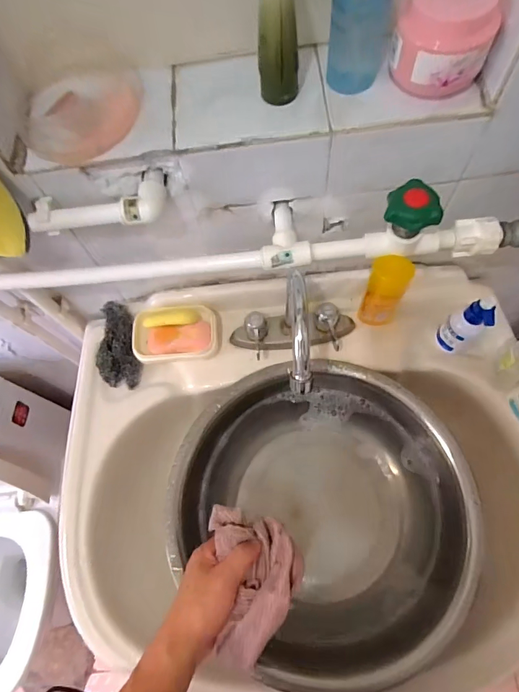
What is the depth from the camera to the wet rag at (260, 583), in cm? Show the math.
Opposite edges: (238, 509), (245, 670)
Physical span across the view ≈ 16.4 cm
Apparent span = √((245 - 238)² + (670 - 509)²) = 161 px
Focal length ≈ 410 px
Depth = focal length × physical span / apparent span = 410 × 16.4 / 161 = 41.8 cm
